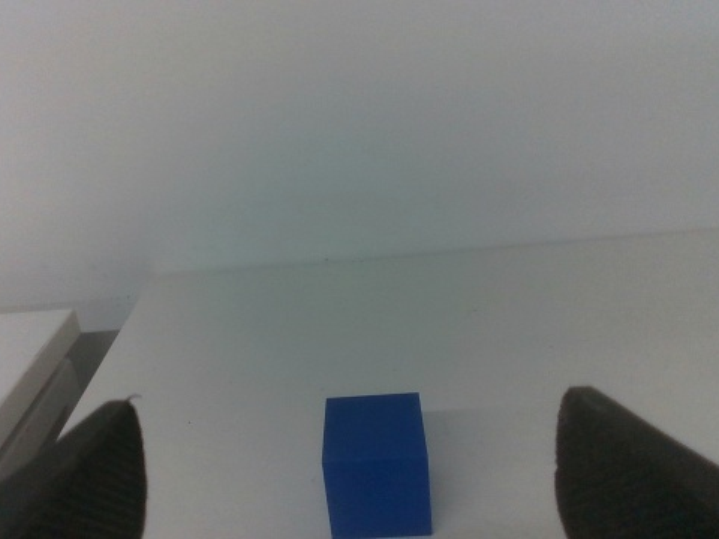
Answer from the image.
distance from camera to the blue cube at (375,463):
31 centimeters
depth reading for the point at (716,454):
37 centimeters
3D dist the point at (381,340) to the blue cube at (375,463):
20 centimeters
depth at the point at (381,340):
51 centimeters
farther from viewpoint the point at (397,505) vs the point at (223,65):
the point at (223,65)
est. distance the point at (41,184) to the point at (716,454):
55 centimeters
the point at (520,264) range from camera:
60 centimeters
